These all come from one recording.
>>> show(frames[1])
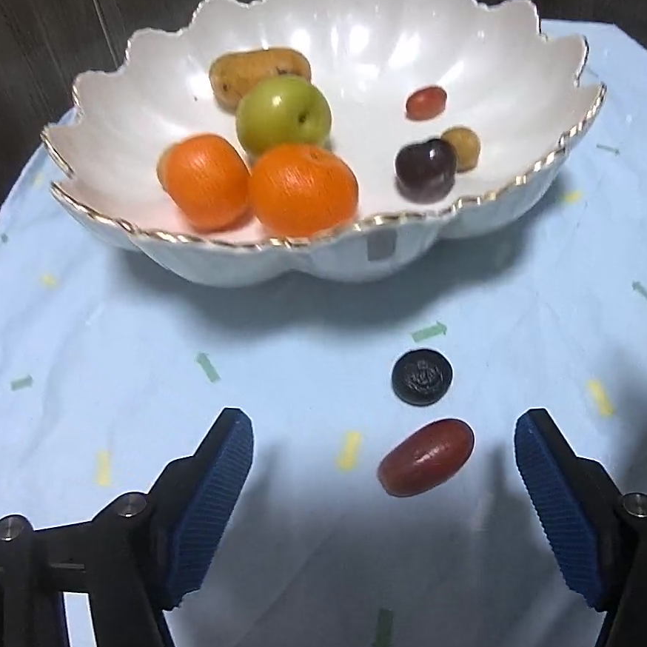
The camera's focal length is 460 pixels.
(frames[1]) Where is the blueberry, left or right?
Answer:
Right.
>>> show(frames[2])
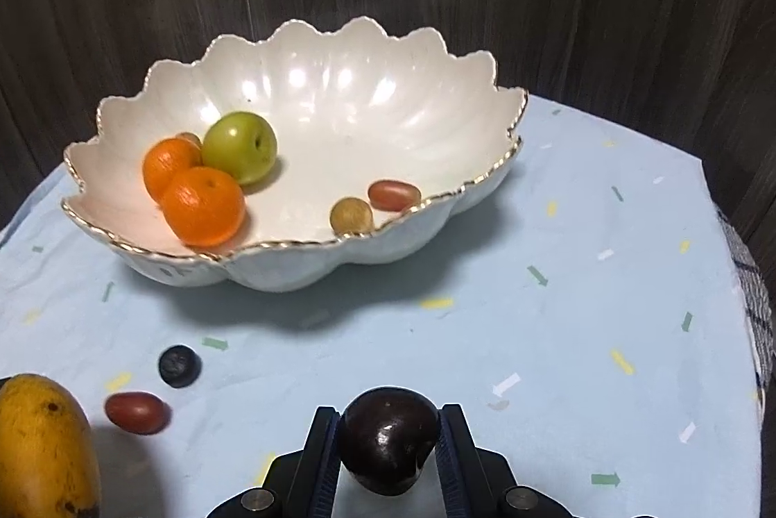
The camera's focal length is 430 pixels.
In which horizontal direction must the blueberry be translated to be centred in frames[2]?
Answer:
Right.
